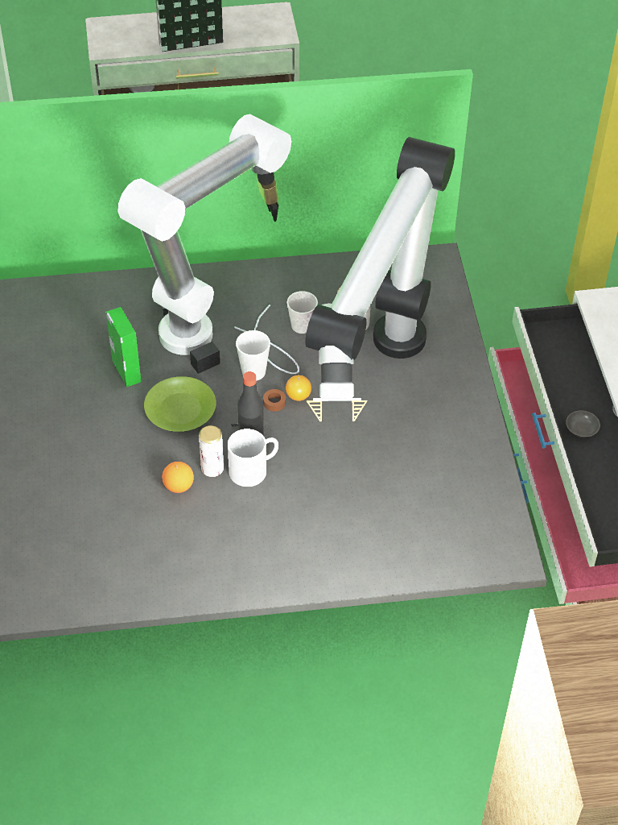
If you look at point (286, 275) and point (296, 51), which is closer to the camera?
point (286, 275)

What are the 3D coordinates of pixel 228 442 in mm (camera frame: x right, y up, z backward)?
(-185, -70, -3542)

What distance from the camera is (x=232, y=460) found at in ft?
11.61

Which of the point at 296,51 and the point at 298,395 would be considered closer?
the point at 298,395

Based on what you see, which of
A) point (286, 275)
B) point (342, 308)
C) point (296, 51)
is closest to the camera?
point (342, 308)

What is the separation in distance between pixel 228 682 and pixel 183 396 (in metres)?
0.80

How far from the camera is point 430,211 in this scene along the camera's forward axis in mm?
3611

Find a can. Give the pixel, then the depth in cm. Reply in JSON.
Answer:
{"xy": [211, 451], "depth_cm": 353.1}

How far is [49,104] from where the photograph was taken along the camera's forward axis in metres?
3.69

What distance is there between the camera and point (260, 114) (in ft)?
12.46

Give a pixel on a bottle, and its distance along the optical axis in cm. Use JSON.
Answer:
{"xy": [250, 405], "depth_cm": 354.9}

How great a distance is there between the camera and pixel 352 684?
158.72 inches

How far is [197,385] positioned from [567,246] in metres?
1.80

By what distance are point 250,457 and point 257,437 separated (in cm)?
8.5

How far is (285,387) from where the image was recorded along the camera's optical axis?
378.9cm

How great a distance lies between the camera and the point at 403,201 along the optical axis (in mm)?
3503

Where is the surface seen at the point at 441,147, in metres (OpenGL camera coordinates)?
(0.305, 0.609, -3.535)

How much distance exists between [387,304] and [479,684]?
1052 mm

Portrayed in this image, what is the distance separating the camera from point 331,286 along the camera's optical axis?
13.168 ft
